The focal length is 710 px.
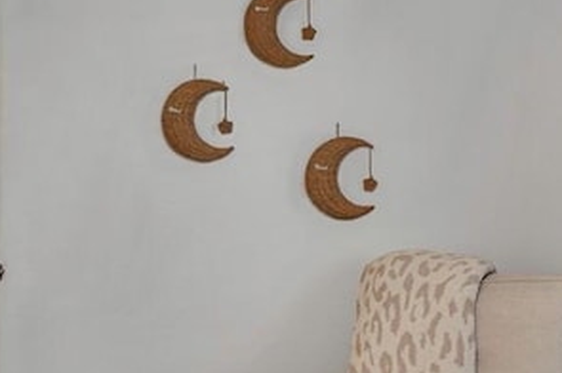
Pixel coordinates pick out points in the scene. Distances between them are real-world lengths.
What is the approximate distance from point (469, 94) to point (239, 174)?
893 millimetres

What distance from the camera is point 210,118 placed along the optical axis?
260 cm

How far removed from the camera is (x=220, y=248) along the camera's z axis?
261cm

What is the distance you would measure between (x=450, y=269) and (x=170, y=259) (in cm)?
104

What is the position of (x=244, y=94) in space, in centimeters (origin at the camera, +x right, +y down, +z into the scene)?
(-13, -34, 261)

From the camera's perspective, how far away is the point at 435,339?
198cm

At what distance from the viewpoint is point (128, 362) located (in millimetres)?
2600

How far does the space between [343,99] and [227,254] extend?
710mm

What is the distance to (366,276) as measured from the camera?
229 centimetres

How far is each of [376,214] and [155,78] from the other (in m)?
0.95

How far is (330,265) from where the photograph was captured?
262 centimetres

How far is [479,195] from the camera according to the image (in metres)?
2.63

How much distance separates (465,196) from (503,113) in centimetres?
34

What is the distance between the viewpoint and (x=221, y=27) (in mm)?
2607

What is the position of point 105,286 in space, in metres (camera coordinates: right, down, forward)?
(-0.65, 0.37, 2.60)

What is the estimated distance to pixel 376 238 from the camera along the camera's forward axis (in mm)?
2617

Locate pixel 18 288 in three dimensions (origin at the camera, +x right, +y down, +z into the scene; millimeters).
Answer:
(-976, 378, 2591)

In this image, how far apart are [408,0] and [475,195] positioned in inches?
29.6
